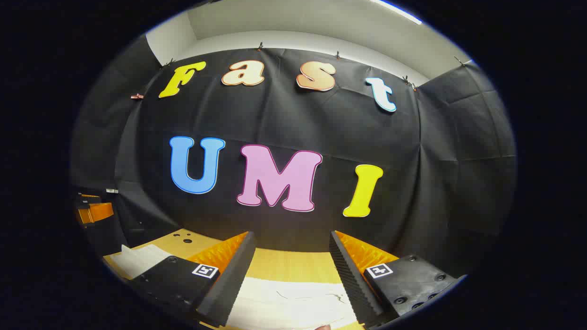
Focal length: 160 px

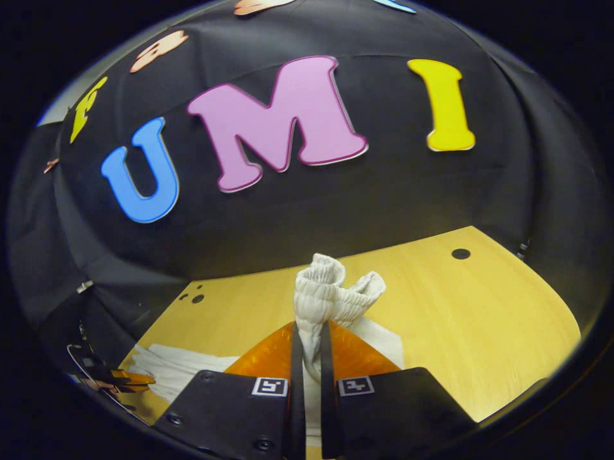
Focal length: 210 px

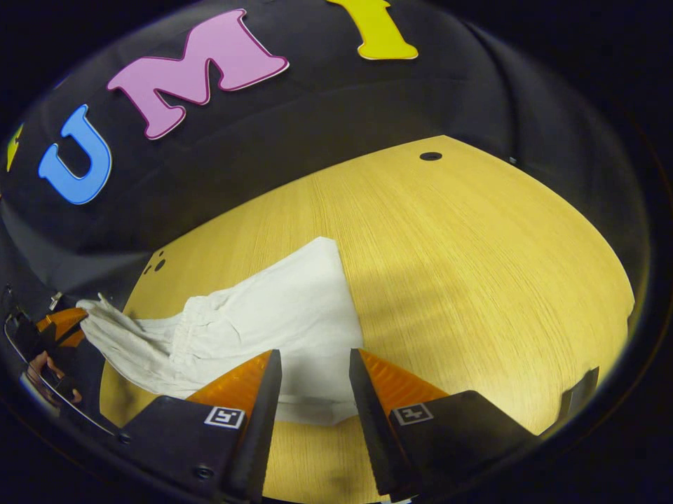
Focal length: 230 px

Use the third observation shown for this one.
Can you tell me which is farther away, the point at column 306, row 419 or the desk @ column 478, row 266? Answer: the desk @ column 478, row 266
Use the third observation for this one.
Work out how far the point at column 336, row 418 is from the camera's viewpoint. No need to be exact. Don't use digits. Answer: fifteen centimetres
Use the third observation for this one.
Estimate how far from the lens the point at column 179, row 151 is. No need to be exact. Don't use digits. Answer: forty centimetres
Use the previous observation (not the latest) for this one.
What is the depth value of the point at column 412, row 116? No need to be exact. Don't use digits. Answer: thirty-six centimetres
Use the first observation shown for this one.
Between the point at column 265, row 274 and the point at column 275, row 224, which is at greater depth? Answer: the point at column 275, row 224
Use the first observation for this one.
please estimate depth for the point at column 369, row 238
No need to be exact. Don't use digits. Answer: seventy-one centimetres
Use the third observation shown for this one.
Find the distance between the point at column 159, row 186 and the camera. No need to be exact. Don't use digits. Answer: forty-five centimetres
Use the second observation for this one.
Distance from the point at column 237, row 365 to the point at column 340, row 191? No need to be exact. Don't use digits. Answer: forty-five centimetres
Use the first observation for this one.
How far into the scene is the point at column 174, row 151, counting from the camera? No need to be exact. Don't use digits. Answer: sixty-one centimetres
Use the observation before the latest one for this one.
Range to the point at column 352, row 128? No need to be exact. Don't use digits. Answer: thirty-eight centimetres
